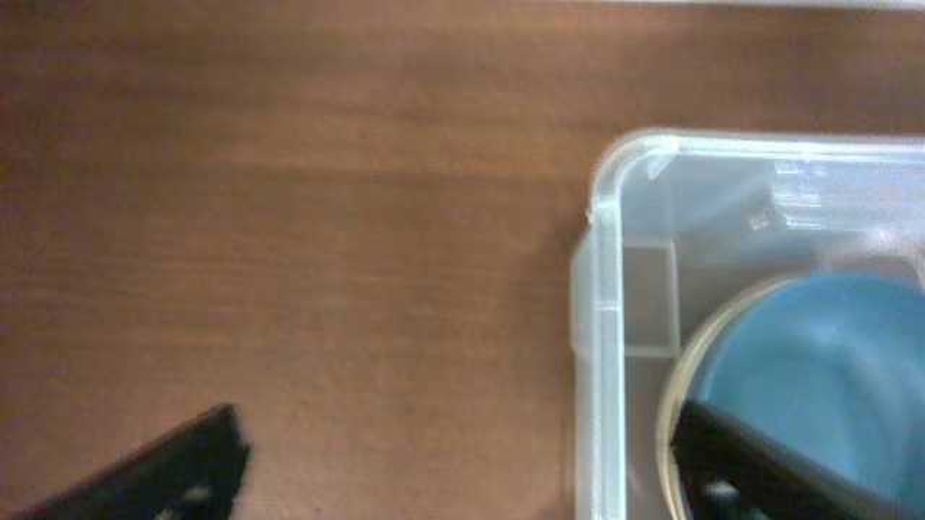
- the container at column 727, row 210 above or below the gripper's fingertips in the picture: above
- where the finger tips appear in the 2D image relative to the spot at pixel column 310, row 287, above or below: below
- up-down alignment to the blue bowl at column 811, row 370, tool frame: down 113mm
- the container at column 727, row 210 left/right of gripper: right
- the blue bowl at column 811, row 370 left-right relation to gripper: right
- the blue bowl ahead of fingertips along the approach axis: 155mm
